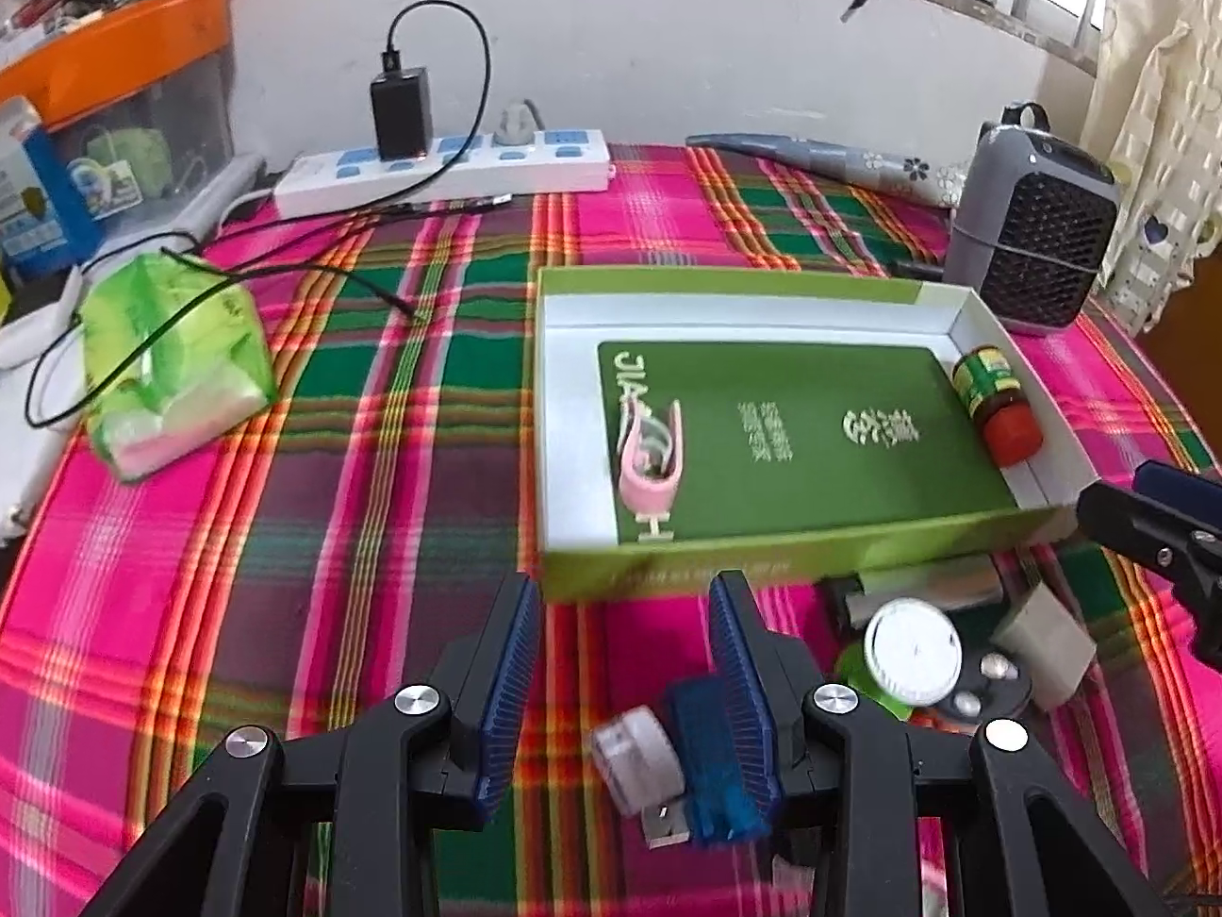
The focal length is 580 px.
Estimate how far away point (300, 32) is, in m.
0.423
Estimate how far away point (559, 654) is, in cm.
17.5
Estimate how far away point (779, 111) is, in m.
0.568
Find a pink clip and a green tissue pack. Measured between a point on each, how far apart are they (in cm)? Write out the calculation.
Pink clip: at (649, 455), depth ≈ 21.3 cm
Green tissue pack: at (208, 374), depth ≈ 20.1 cm
Difference in the image plane ≈ 18.8 cm
Depth difference = 21.3 - 20.1 = 1.2 cm
Distance = √(difference in the image plane² + depth difference²) = √(18.8² + 1.2²) = 18.8 cm
